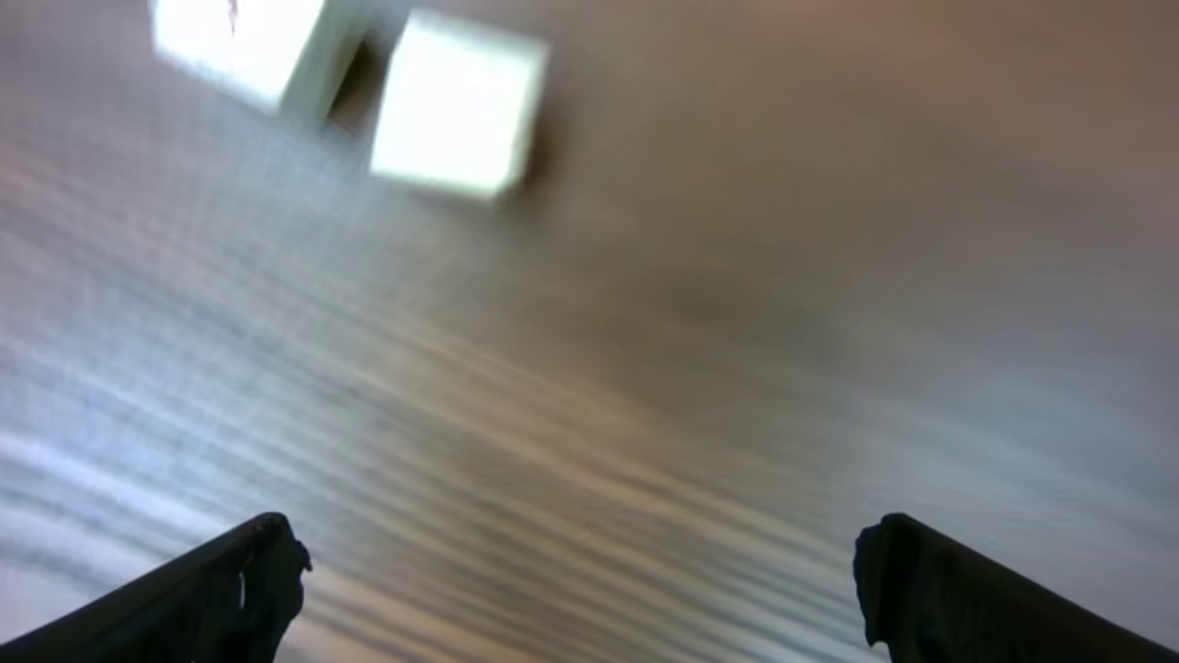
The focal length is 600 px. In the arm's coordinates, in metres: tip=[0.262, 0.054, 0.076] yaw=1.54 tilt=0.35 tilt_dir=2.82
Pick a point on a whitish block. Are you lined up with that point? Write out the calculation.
Whitish block: pixel (268, 48)
Spot straight below the gripper: (556, 409)
Error right in the picture ~ -0.067 m
Error up in the picture ~ 0.092 m
Picture right, in the arm's axes = (cos(yaw), sin(yaw)) = (cos(1.54), sin(1.54)) = (0.031, 1.000)
Picture up, in the arm's axes = (-sin(yaw), cos(yaw)) = (-1.000, 0.031)
Move = error right * picture right + error up * picture up = -0.067 * (0.031, 1.000) + 0.092 * (-1.000, 0.031) = (-0.094, -0.064) m
Goal = tip + move = (0.262, 0.054) + (-0.094, -0.064) = (0.168, -0.010) m
Distance to move = sqrt((-0.094)**2 + (-0.064)**2) = 0.114 m
Lined up (within 0.02 m)? 0.114 >= 0.02, so no
